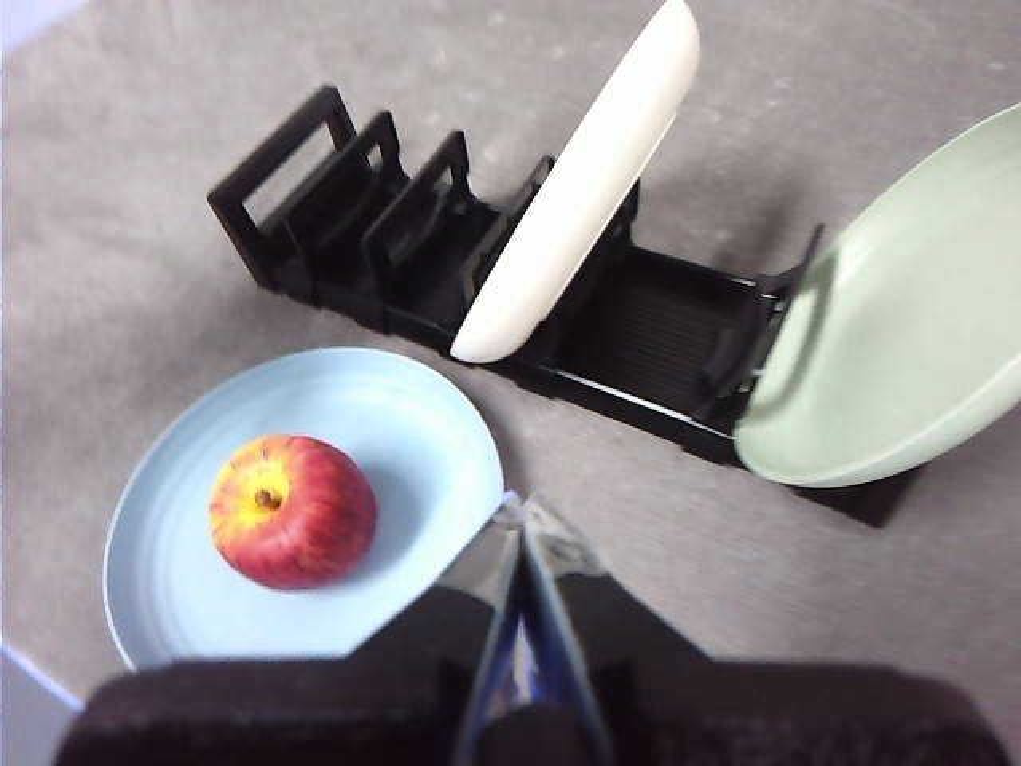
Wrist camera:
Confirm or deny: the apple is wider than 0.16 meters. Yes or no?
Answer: no
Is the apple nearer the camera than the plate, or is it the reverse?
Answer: the apple
